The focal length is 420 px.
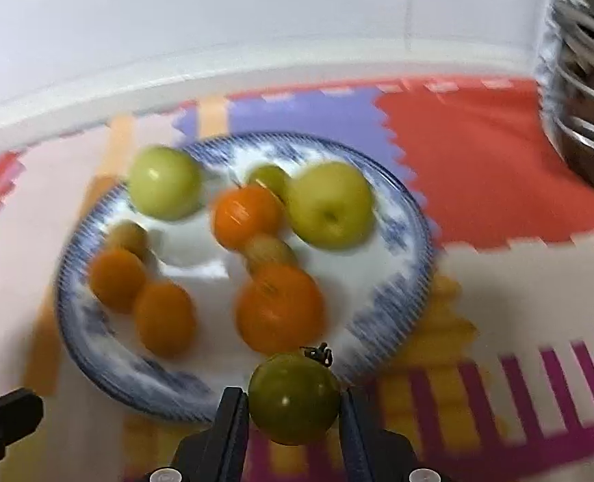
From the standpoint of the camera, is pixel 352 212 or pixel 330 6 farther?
pixel 330 6

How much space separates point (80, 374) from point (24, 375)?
0.132 feet

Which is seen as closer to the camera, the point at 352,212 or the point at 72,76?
the point at 352,212

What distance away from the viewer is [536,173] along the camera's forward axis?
0.921 ft

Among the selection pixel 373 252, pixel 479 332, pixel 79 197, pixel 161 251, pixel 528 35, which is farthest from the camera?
pixel 528 35

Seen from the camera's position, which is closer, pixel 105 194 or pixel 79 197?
pixel 105 194

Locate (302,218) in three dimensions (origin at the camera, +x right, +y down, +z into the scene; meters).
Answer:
(0.003, -0.012, 0.222)

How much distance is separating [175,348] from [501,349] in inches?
6.33

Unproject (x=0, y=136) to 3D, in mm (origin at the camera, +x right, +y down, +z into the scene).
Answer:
(-310, -120, 356)

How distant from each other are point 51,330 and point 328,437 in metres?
0.169

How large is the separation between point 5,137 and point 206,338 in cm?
34.5

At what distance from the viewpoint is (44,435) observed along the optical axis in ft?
0.554

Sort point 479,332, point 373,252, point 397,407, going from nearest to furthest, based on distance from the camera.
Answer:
1. point 397,407
2. point 479,332
3. point 373,252

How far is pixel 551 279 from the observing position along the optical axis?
218 mm

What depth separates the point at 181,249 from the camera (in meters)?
0.250

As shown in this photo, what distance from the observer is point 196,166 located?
0.831ft

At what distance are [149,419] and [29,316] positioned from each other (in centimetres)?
11.7

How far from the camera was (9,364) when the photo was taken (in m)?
0.200

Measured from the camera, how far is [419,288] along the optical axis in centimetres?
20.5

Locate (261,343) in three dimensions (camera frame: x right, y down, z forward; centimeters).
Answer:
(-1.6, 4.5, 18.2)

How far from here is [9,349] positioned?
207mm

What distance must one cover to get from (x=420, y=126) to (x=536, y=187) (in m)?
0.109

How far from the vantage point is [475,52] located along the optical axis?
0.347 m
